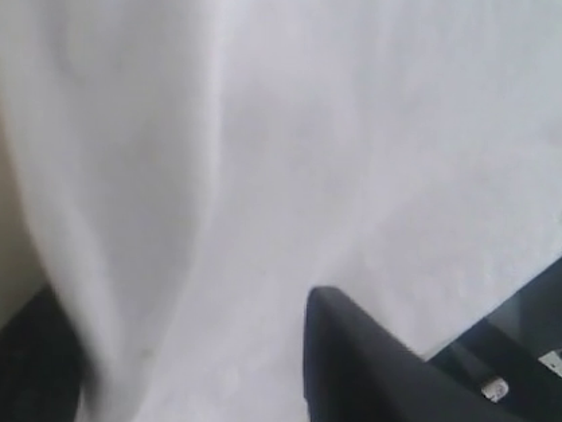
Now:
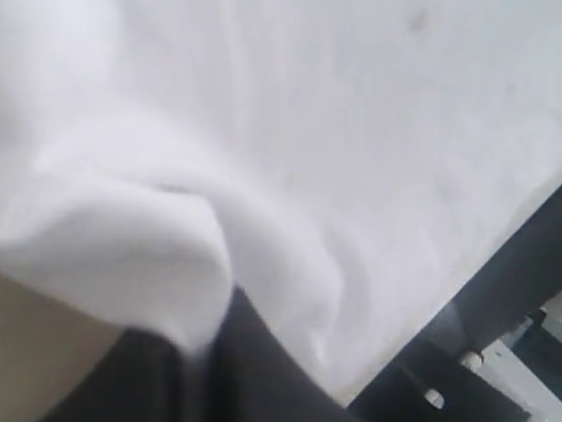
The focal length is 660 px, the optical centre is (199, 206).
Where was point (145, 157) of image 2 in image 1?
[286, 25]
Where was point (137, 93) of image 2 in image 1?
out of view
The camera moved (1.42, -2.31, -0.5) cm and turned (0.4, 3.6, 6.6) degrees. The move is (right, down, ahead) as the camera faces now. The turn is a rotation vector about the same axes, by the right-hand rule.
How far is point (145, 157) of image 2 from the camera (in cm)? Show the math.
Match in image 1: (286, 25)
Lens distortion: small
Corrected for the turn = (286, 25) rotated by (-0.4, -3.6, -6.6) degrees = (223, 25)
Parallax in y = 25 − 157 = -132 px
Pixels from centre = 25 − 206 = -181 px
Depth = (focal length × move down − pixels from centre × move ahead) ÷ parallax = (660 × (-2.31) − (-181) × (-0.5)) ÷ (-132) = (-1524.6 − 90.5) ÷ (-132) = -1615.1 ÷ (-132) = 12.2 cm
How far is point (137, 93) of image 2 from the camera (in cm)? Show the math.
Match in image 1: out of view, so can't triangulate
Estimated depth ≈ 11.9 cm
